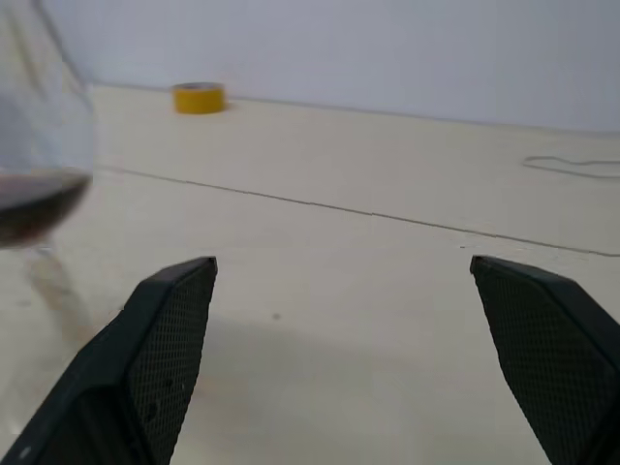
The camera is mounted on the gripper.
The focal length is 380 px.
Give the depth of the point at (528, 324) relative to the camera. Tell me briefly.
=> It's about 7.7 cm away.
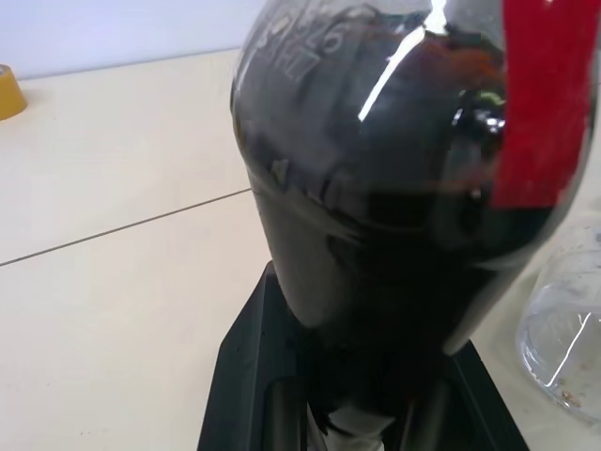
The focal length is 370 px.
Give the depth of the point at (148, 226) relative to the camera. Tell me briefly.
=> It's about 24.4 cm away.
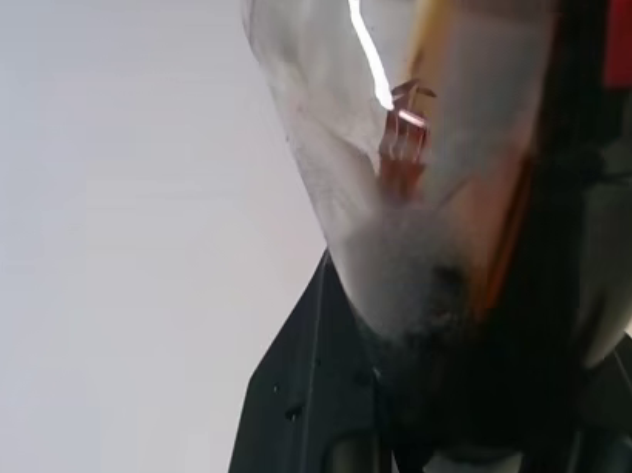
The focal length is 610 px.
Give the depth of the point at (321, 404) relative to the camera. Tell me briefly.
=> It's about 6.4 cm away.
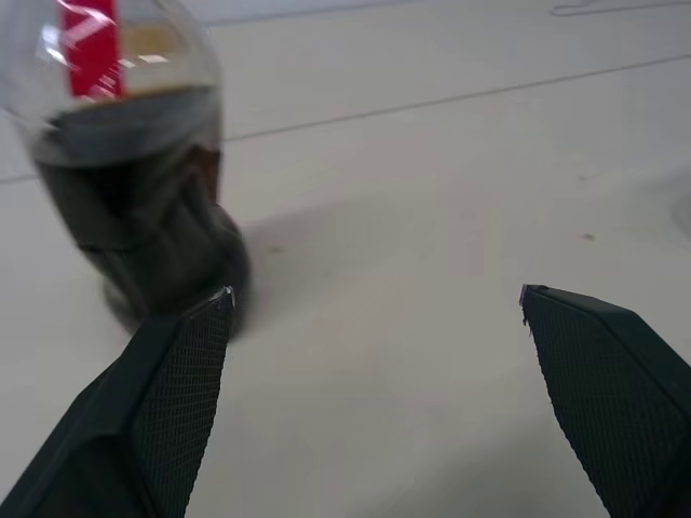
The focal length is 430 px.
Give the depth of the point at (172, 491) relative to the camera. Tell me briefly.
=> It's about 6.8 cm away.
